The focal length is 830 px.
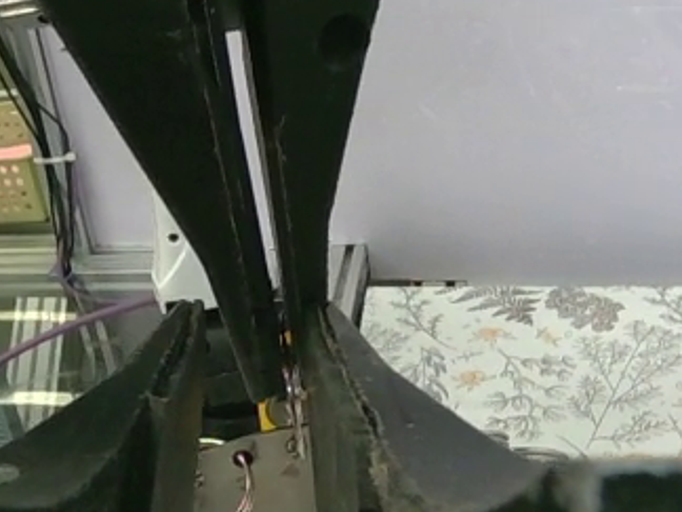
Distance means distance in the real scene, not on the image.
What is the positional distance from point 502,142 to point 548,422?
0.869 feet

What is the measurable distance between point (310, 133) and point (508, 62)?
0.602m

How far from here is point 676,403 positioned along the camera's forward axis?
57.5cm

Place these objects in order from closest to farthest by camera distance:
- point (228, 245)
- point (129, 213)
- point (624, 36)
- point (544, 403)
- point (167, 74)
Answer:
point (167, 74)
point (228, 245)
point (544, 403)
point (624, 36)
point (129, 213)

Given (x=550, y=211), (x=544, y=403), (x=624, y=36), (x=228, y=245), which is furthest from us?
(x=550, y=211)

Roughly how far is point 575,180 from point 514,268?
0.101m

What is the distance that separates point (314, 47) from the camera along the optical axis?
0.117 m

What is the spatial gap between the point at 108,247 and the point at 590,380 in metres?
0.483

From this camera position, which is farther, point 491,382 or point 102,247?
point 102,247

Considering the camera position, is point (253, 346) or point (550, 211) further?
point (550, 211)

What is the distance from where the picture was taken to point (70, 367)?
27.13 inches

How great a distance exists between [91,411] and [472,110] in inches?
25.94

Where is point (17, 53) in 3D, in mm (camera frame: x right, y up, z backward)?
(-296, 185, -723)

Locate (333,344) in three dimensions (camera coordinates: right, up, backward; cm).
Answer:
(-0.1, -1.3, -12.0)

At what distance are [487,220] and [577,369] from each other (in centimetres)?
19.5

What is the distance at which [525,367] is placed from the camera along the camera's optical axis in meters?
0.620

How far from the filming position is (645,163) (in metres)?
0.722

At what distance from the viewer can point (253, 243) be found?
0.465ft

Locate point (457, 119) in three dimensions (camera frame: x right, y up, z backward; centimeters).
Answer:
(10.0, 11.9, -72.4)

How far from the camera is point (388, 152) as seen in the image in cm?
74.8

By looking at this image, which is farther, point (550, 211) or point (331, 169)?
point (550, 211)

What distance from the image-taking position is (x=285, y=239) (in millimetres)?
141

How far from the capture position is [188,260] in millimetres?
424
